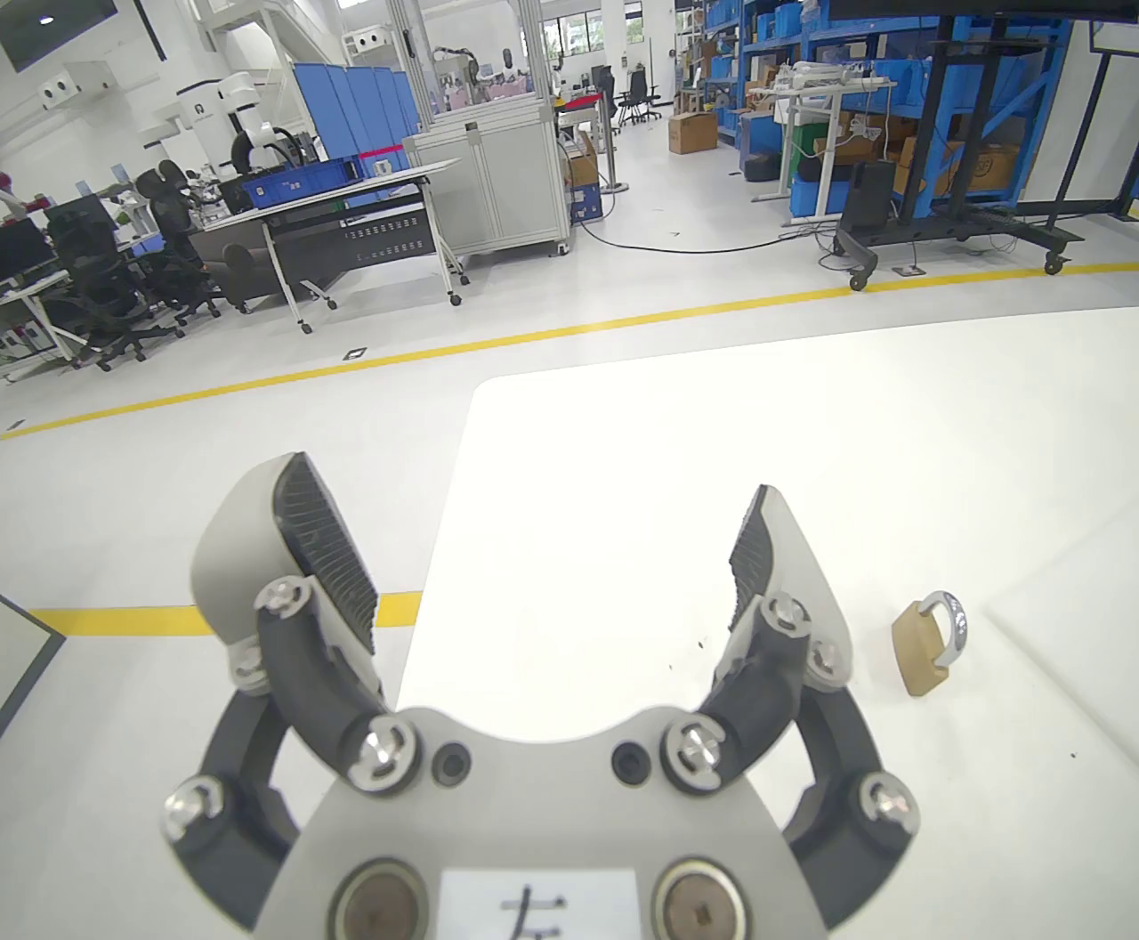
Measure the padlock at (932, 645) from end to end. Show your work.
True span ≈ 4.3 cm
Edge pixels: (918, 600), (944, 679)
Span in pixels = √((944 − 918)² + (679 − 600)²) = 83 px
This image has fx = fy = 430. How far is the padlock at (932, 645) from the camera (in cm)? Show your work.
Distance from the camera = focal length × true span / span in pixels = 430 × 4.3 / 83 = 22.3 cm
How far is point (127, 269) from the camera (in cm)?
309.5
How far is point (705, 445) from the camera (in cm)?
39.9
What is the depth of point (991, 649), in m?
0.239
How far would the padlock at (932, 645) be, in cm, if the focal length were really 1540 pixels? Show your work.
Distance from the camera = focal length × true span / span in pixels = 1540 × 4.3 / 83 = 79.8 cm
